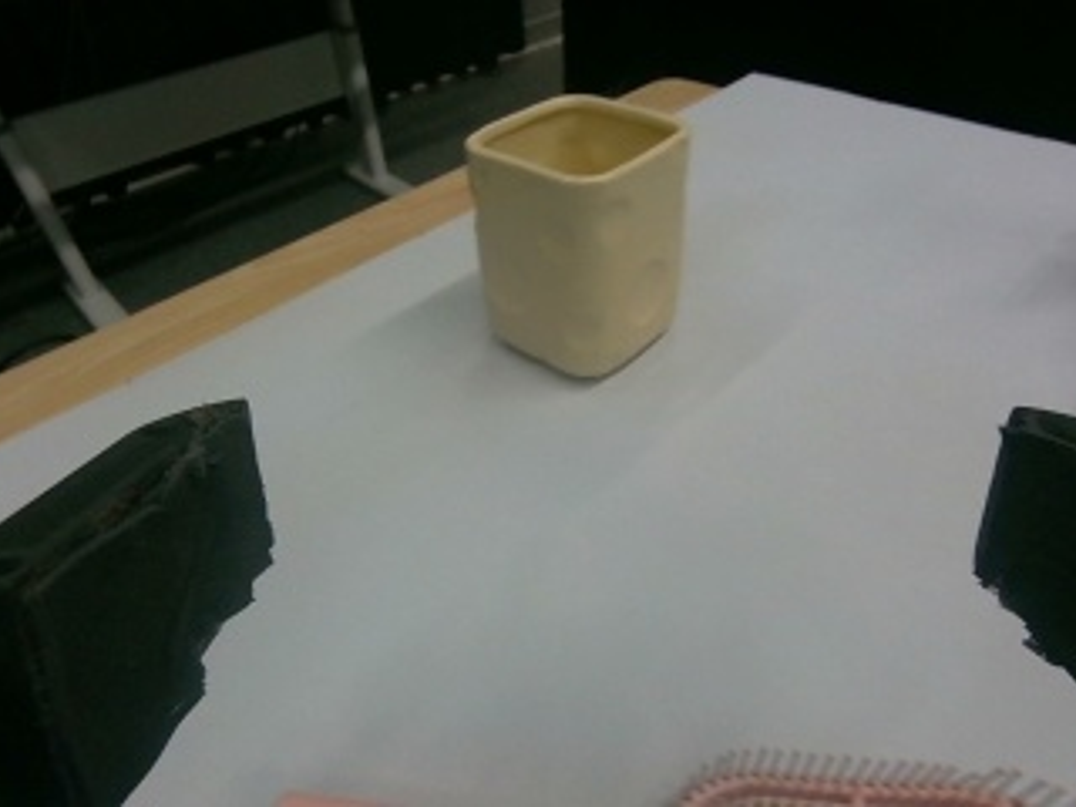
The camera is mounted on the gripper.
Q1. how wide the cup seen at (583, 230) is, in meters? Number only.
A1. 0.098

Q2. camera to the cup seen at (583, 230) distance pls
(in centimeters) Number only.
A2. 30.4

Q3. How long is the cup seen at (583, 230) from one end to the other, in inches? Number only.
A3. 5.5

